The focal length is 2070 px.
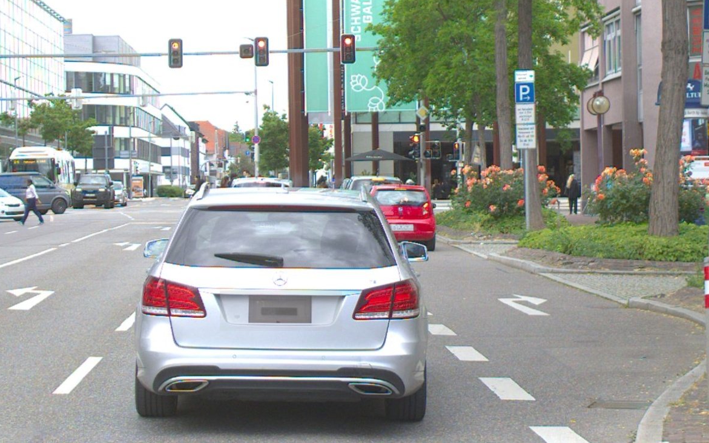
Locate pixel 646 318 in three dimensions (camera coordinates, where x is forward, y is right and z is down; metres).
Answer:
(23.60, 3.30, 1.09)

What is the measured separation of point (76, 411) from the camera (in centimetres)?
1364

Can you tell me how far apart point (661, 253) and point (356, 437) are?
2234cm

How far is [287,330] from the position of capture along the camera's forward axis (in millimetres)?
11977

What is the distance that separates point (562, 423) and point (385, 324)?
2.01 m

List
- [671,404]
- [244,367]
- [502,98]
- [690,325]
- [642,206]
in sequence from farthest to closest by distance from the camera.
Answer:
1. [502,98]
2. [642,206]
3. [690,325]
4. [671,404]
5. [244,367]

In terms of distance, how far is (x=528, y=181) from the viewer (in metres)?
53.7

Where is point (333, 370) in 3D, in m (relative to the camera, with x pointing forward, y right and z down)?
(11.90, -0.12, 0.85)

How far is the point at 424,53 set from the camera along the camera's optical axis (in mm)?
63815

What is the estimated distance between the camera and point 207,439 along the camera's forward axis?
489 inches

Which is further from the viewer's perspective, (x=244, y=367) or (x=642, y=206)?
(x=642, y=206)

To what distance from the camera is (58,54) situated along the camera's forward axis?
73.6m

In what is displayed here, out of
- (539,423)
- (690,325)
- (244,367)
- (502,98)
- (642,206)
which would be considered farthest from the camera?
(502,98)

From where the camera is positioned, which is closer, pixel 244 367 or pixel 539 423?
pixel 244 367

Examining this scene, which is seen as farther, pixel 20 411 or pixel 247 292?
pixel 20 411

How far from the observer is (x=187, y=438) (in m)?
12.4

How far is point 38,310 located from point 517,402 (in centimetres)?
982

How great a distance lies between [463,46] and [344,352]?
168 feet

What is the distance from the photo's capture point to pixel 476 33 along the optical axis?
199ft

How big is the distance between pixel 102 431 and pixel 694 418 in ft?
12.1

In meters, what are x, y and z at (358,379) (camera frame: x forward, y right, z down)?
(11.89, 0.03, 0.90)

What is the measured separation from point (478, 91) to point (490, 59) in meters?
0.99

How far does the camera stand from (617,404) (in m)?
14.7
